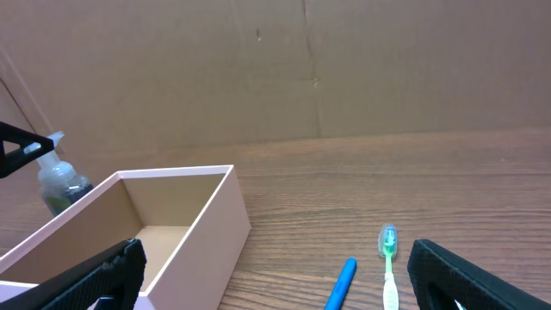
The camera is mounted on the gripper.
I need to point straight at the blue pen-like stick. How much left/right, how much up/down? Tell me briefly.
Roughly 2.5 inches right and 6.4 inches down.
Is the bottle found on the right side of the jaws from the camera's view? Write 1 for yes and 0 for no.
0
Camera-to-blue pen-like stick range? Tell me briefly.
10.5 inches or so.
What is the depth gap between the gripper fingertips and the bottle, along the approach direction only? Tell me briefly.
Approximately 10.4 inches.
